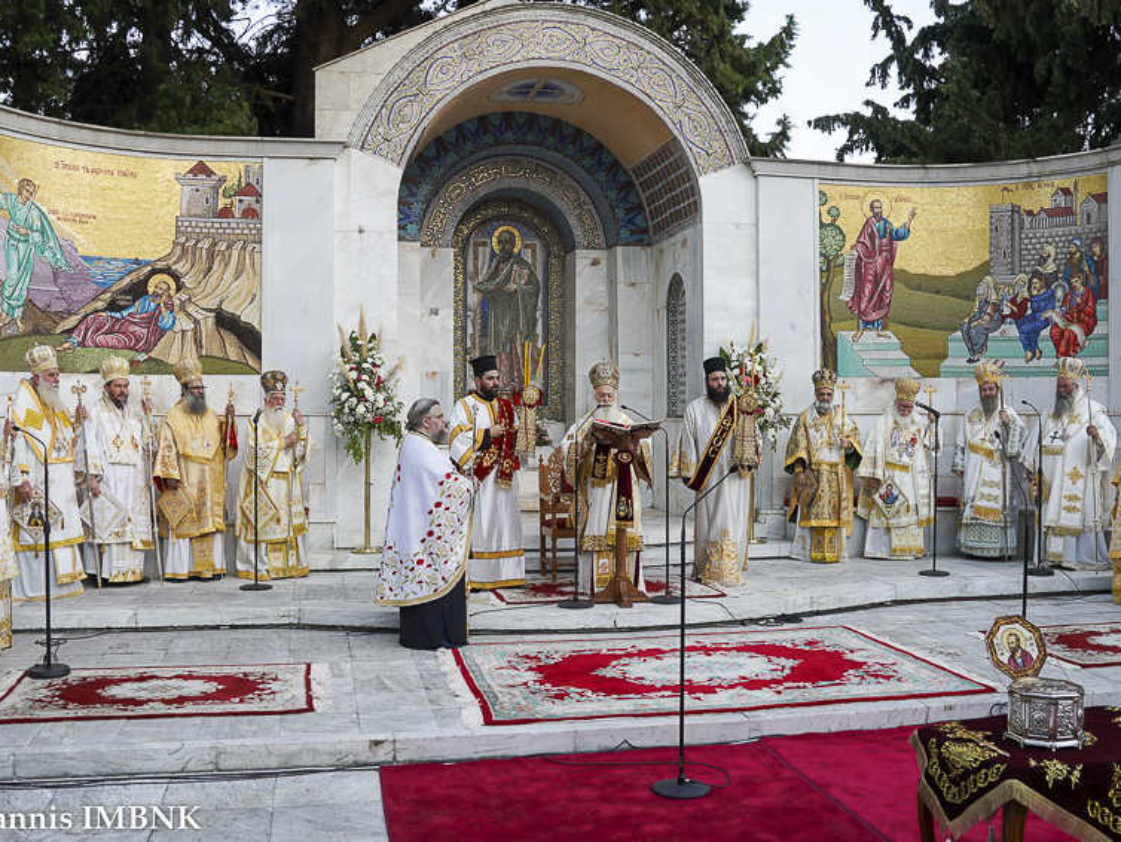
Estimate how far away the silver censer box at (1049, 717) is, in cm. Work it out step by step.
Opposite edges: (1008, 714), (1084, 714)
Actual span ≈ 27.7 cm
Span in pixels = 1084 - 1008 = 76 px
Focal length ≈ 1000 px
Distance from the camera = focal length * actual span / span in pixels = 1000 * 27.7 / 76 = 364.5 cm
